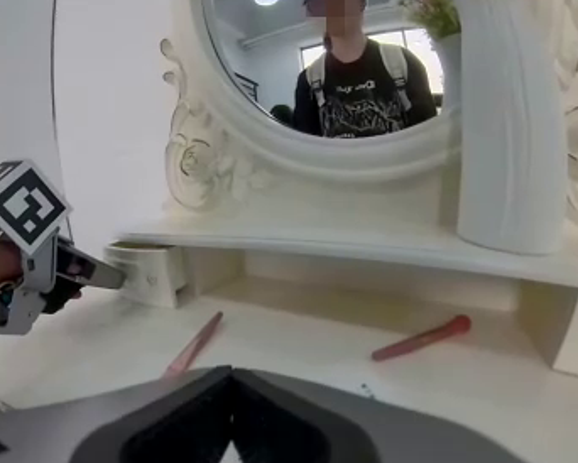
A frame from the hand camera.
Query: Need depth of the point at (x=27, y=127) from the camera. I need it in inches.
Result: 23.4
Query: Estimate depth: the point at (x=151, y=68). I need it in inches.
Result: 15.7
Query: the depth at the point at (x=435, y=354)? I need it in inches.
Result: 7.7
